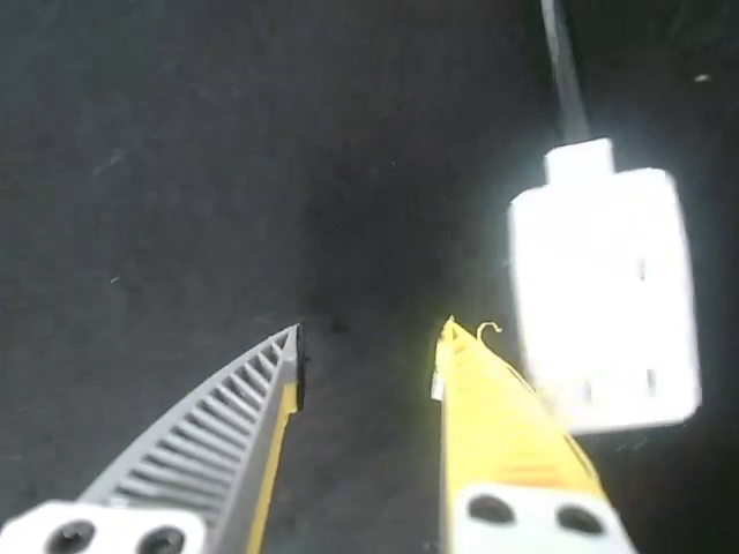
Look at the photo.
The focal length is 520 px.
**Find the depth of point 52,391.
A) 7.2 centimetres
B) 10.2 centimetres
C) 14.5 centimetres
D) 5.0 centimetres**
C) 14.5 centimetres

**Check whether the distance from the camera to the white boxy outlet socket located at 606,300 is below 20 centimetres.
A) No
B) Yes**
B) Yes

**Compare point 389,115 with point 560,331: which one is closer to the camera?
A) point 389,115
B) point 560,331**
B) point 560,331

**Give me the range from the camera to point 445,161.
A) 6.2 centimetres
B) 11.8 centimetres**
B) 11.8 centimetres

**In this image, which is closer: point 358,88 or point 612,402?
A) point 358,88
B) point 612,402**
B) point 612,402

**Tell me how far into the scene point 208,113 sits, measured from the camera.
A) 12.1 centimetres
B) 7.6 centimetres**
A) 12.1 centimetres

